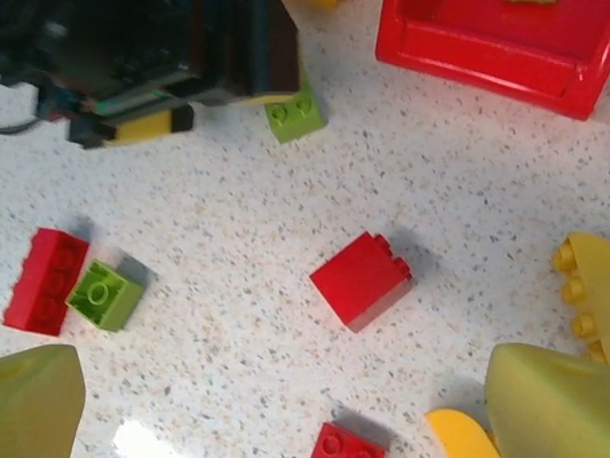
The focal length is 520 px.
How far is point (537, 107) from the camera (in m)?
0.30
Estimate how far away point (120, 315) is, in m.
0.32
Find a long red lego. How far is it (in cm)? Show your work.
Position in the image: (52, 265)
Endpoints: (29, 330), (62, 233)
Size in the image = sqrt((62 - 29)^2 + (330 - 233)^2) = 102 px
Real size: about 6.1 cm
Distance = focal length * real size / size in the image = 520 * 6.1 / 102 = 31.1 cm
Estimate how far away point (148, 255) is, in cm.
33.9
